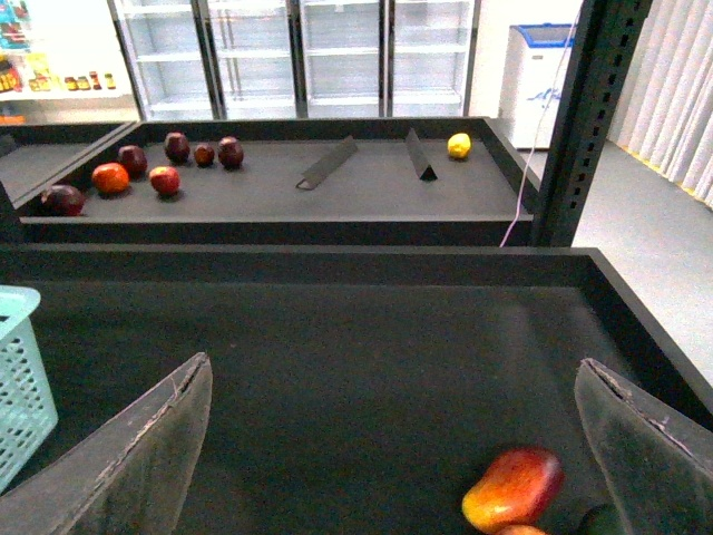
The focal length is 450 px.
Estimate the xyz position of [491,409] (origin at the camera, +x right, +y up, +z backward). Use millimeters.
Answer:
(177, -179, -579)

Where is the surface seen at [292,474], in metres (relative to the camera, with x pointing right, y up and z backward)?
(-0.074, -0.231, -0.507)

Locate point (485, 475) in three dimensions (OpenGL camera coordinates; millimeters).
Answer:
(135, -214, -465)

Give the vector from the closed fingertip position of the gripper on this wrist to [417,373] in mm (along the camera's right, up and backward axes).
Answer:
(78, -122, -534)

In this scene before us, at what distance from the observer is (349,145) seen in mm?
1384

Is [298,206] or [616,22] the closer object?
[616,22]

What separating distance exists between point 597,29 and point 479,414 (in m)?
0.550

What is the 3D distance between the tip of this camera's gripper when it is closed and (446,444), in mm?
481

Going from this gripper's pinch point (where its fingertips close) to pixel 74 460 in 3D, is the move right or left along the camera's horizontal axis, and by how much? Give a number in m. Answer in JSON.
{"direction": "left", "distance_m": 0.051}

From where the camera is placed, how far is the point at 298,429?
557 millimetres

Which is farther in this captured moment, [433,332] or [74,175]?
[74,175]

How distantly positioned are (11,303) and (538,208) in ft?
2.584

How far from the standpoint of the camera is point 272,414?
0.577 meters

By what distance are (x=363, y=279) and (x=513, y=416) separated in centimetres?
34.9

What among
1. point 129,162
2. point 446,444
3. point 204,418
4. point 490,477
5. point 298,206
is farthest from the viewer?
point 129,162

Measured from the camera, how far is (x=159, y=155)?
1.388 metres

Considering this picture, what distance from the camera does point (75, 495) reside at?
0.060 m

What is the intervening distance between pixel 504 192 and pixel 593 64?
1.606 feet

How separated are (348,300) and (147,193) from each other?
0.691 metres

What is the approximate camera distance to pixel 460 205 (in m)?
1.048

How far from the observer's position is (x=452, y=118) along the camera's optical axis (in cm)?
143.7

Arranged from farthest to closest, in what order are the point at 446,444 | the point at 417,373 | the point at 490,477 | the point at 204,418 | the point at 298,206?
the point at 298,206 → the point at 417,373 → the point at 446,444 → the point at 490,477 → the point at 204,418

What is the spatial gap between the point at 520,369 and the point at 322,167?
80.1 cm

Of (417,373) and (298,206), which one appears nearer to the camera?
(417,373)

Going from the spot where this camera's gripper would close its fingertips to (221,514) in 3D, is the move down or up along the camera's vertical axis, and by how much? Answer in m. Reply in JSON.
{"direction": "down", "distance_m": 0.234}

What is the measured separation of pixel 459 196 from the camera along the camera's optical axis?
108.9cm

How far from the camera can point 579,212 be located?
0.742 m
